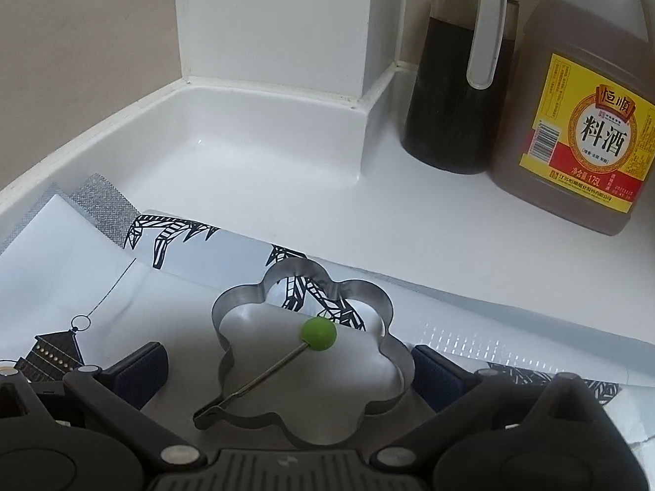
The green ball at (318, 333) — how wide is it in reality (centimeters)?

1.5 cm.

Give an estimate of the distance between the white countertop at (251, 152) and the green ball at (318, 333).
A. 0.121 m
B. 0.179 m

B

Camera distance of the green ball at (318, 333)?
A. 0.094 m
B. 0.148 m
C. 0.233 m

B

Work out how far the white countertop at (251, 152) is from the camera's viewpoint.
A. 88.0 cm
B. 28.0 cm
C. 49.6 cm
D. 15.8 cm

B

